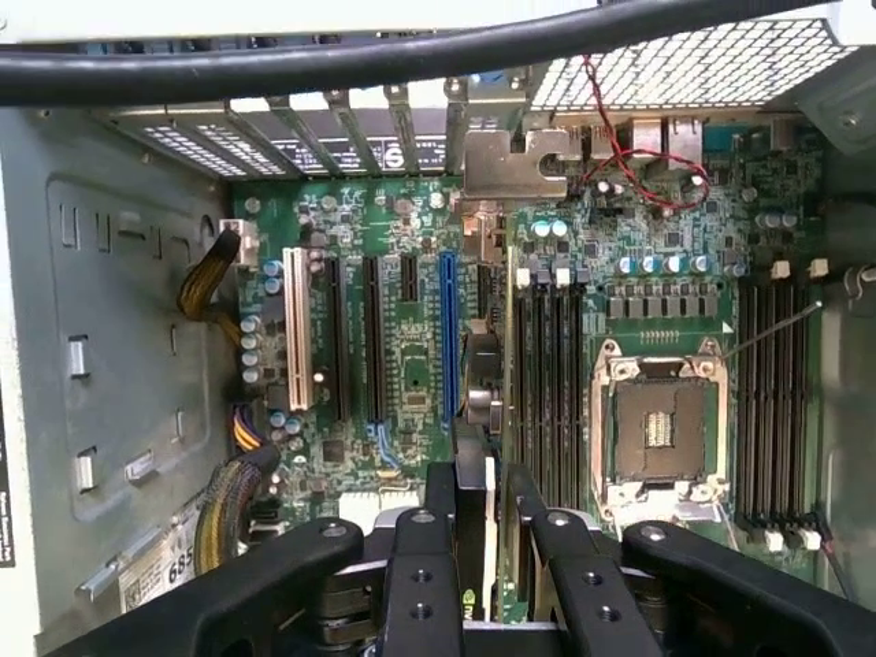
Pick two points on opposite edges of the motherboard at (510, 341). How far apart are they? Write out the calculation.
Actual span ≈ 31.6 cm
Endpoints: (242, 330), (817, 354)
Span in the image = sqrt((817 - 242)^2 + (354 - 330)^2) = 576 px
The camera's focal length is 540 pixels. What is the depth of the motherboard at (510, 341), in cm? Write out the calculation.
Distance from the camera = focal length * actual span / span in the image = 540 * 31.6 / 576 = 29.6 cm
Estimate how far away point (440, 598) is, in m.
0.080
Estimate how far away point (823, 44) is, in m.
0.186
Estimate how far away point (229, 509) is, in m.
0.223
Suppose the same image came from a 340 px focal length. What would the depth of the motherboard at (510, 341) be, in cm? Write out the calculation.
Distance from the camera = focal length * actual span / span in the image = 340 * 31.6 / 576 = 18.7 cm
